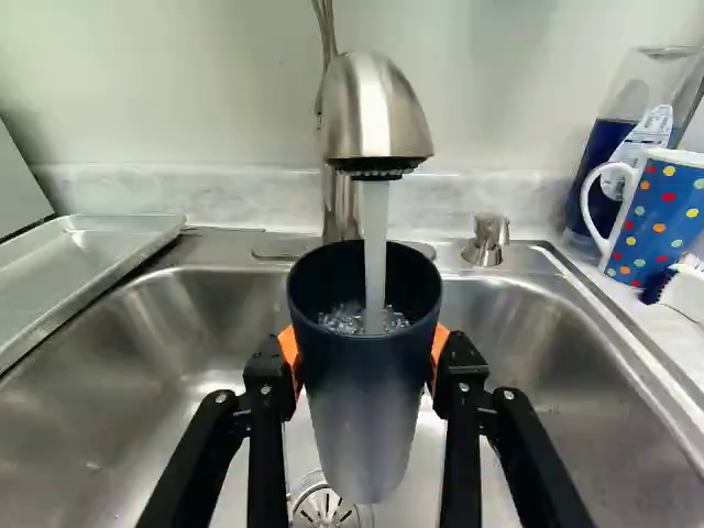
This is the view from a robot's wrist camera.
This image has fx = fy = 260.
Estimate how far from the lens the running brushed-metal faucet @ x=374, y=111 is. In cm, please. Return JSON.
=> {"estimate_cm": 10.8}
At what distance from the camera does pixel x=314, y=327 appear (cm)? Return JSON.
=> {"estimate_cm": 9.6}
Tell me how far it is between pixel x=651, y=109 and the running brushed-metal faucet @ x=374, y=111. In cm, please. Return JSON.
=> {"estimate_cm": 37.2}
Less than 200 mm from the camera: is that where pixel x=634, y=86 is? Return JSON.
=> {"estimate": false}
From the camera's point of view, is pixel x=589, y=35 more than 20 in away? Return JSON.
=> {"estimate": false}
